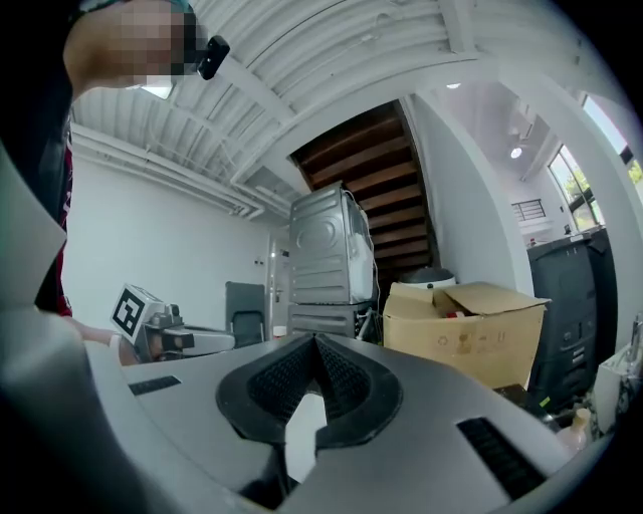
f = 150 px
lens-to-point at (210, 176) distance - 1.79 m
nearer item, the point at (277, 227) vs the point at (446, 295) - The point at (446, 295)
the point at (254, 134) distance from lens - 1.34 m
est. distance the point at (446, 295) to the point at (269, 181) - 2.39 m
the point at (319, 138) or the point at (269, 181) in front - The point at (319, 138)
